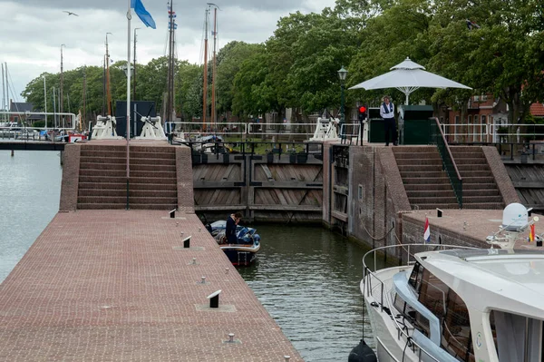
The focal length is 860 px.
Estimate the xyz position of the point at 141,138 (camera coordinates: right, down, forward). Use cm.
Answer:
(-590, -193, 3906)

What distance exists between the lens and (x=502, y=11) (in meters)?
43.3

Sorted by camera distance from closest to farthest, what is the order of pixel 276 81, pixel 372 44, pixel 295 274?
pixel 295 274
pixel 372 44
pixel 276 81

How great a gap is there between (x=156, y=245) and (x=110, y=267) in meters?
2.76

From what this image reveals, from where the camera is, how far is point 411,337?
1085 cm

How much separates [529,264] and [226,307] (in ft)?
16.4

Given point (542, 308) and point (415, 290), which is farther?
point (415, 290)

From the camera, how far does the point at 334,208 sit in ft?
112

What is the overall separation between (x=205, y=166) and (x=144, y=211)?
10.2m

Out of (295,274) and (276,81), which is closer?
(295,274)

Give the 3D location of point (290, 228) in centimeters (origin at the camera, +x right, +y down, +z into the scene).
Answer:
(75, 191, 3488)

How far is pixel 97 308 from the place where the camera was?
516 inches

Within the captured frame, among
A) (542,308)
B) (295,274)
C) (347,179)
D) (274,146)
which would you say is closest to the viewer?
(542,308)

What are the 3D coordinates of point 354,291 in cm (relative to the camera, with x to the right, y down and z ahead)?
(217, 289, 2250)

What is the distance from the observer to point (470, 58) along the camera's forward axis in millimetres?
41750

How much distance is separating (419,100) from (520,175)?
1766 centimetres

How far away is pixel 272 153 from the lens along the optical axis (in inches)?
1426

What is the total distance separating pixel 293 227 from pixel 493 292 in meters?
26.1

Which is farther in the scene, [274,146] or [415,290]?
[274,146]

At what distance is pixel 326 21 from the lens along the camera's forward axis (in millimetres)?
67812

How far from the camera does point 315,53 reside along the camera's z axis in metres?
66.9

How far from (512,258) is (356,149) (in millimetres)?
19812

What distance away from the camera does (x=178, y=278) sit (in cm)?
1559
